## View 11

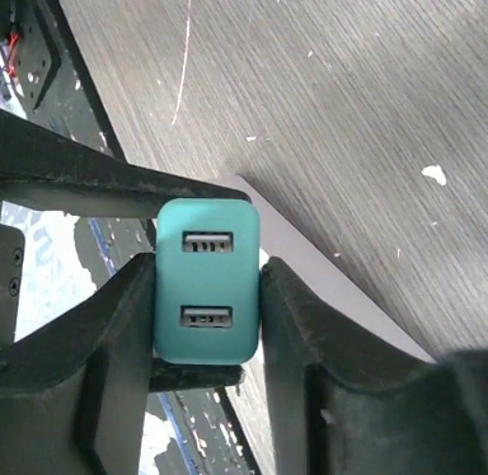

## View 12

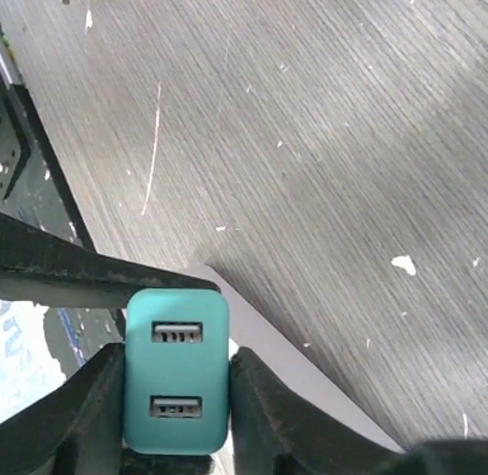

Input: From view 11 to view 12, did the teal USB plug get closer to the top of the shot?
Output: no
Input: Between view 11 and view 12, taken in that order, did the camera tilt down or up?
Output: up
